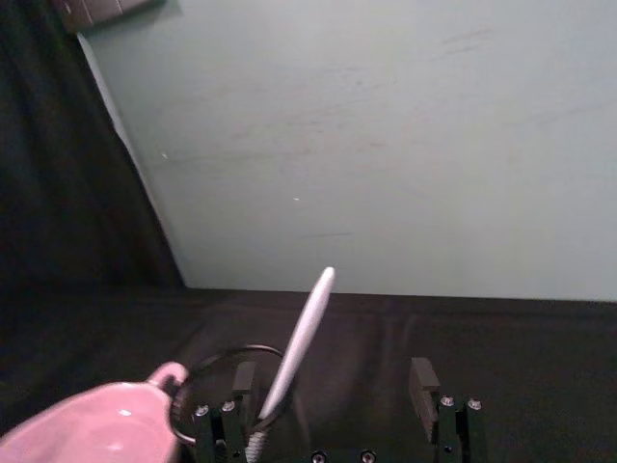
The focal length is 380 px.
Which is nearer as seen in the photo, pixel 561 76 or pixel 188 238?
pixel 561 76

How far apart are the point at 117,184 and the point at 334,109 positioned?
22.76 inches

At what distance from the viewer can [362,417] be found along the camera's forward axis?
0.342 m

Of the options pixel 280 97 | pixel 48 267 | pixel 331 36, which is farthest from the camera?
pixel 48 267

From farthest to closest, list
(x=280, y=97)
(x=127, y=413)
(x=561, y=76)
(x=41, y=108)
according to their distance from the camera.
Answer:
1. (x=41, y=108)
2. (x=280, y=97)
3. (x=561, y=76)
4. (x=127, y=413)

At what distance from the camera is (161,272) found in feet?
3.377

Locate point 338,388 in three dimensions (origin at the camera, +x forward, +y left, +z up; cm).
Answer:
(37.9, -3.1, -15.6)

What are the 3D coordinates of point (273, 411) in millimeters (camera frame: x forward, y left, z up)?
(235, 21, -111)

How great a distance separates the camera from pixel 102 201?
944 mm

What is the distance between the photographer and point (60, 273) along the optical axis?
912 millimetres

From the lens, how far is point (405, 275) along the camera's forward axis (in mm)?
832

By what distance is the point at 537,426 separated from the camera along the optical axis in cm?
30.1

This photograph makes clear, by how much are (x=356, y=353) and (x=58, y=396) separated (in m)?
0.362

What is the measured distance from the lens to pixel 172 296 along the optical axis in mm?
620

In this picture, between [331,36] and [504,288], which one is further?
[504,288]

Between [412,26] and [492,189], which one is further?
[492,189]

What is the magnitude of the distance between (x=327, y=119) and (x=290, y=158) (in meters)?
0.119

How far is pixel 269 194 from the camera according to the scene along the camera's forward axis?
86.8 centimetres

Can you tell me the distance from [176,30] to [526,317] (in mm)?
808

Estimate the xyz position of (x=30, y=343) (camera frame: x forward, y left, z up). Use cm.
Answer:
(58.9, 43.5, -17.5)

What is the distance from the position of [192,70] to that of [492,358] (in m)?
0.768

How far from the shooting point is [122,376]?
46.6 centimetres

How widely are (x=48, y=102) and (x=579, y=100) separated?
1.036m
